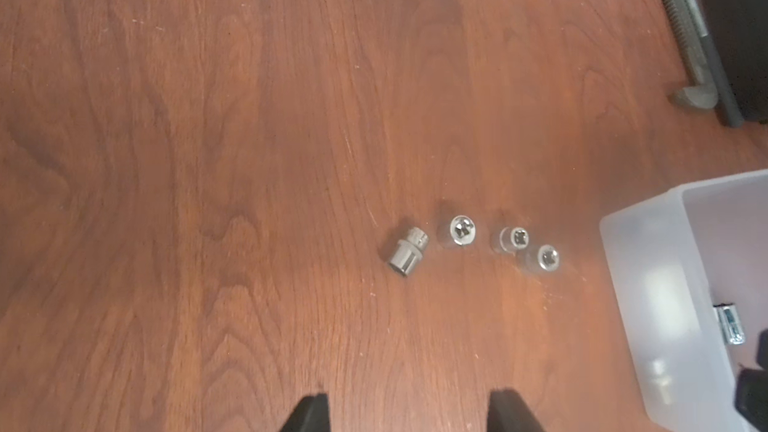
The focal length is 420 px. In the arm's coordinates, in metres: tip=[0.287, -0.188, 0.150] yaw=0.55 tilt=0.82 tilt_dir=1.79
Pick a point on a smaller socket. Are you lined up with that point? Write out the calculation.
Smaller socket: pixel (406, 256)
Spot straight below the gripper: (325, 347)
Gap right in the picture ≈ 0.039 m
Gap up in the picture ≈ 0.045 m
Picture right, in the arm's axes = (cos(yaw), sin(yaw)) = (cos(0.55), sin(0.55)) = (0.853, 0.523)
Picture up, in the arm's axes = (-sin(yaw), cos(yaw)) = (-0.523, 0.853)
Move = gap right * picture right + gap up * picture up = 0.039 * (0.853, 0.523) + 0.045 * (-0.523, 0.853) = (0.010, 0.059) m
Goal = tip + move = (0.287, -0.188) + (0.010, 0.059) = (0.297, -0.129) m
Distance to move = sqrt(0.010^2 + 0.059^2) = 0.060 m
Lined up (within 0.02 m)? 0.060 >= 0.02, so no
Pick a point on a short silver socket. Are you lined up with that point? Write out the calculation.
Short silver socket: pixel (538, 258)
Spot straight below the gripper: (325, 347)
Gap right in the picture ≈ 0.123 m
Gap up in the picture ≈ 0.046 m
Picture right, in the arm's axes = (cos(yaw), sin(yaw)) = (cos(0.55), sin(0.55)) = (0.853, 0.523)
Picture up, in the arm's axes = (-sin(yaw), cos(yaw)) = (-0.523, 0.853)
Move = gap right * picture right + gap up * picture up = 0.123 * (0.853, 0.523) + 0.046 * (-0.523, 0.853) = (0.081, 0.104) m
Goal = tip + move = (0.287, -0.188) + (0.081, 0.104) = (0.368, -0.084) m
Distance to move = sqrt(0.081^2 + 0.104^2) = 0.132 m
Lined up (within 0.02 m)? 0.132 >= 0.02, so no
